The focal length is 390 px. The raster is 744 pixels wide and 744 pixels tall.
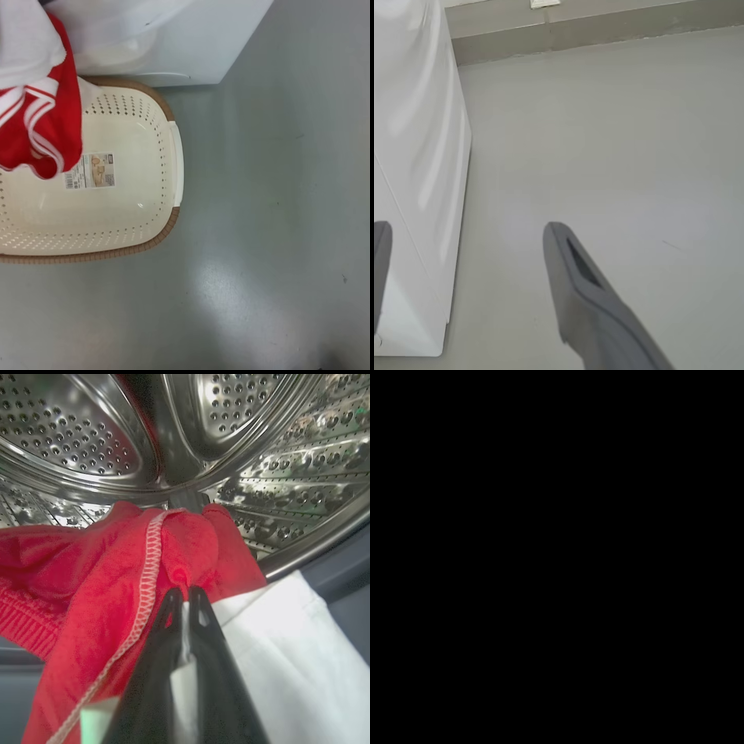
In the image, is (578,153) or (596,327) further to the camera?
(578,153)

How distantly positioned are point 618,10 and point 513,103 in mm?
289

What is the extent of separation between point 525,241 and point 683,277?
0.551ft

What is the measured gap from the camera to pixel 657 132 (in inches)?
23.86

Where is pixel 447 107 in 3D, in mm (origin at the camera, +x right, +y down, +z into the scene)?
(-136, -96, 464)

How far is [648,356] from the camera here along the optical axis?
0.240 feet

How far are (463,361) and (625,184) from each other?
0.975 ft

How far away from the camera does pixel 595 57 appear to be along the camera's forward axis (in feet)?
2.59

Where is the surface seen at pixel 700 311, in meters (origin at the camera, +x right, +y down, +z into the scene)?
(0.128, 0.118, 0.401)

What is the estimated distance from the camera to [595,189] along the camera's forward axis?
20.87 inches

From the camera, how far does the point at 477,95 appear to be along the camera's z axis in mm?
727

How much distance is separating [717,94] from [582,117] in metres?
0.20

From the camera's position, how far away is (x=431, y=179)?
0.36m

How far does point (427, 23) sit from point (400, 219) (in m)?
0.24

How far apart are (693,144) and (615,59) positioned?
0.27 meters

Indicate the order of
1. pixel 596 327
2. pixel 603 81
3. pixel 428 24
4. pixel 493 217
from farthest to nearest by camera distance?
pixel 603 81
pixel 493 217
pixel 428 24
pixel 596 327

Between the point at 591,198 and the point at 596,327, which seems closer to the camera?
the point at 596,327

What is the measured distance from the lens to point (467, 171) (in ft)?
1.80

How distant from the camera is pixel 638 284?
0.42 m

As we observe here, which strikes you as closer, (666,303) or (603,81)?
(666,303)

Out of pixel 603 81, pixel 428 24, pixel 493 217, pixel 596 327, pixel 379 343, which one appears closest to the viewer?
pixel 596 327

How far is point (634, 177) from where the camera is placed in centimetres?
54.2

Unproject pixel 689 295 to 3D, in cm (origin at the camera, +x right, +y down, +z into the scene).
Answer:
(12.1, 10.7, 41.4)
